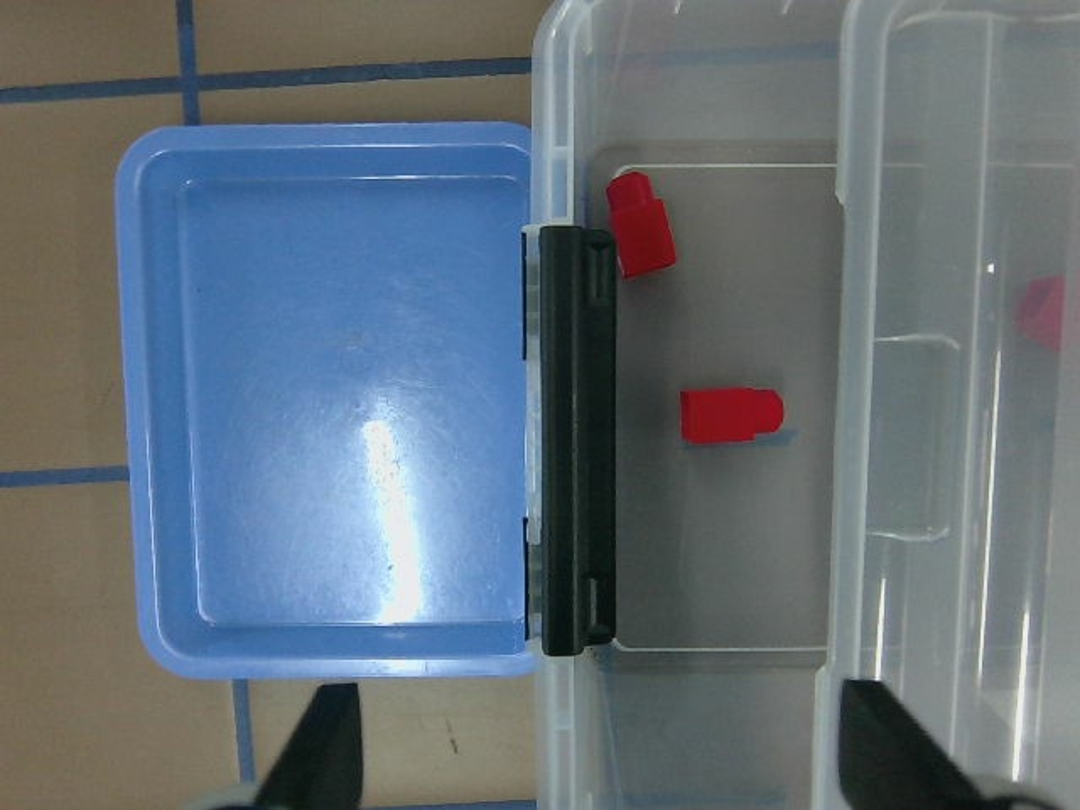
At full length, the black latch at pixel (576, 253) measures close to 176 millimetres.
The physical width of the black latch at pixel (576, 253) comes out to 31 millimetres.
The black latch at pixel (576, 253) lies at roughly 317 millimetres from the camera.
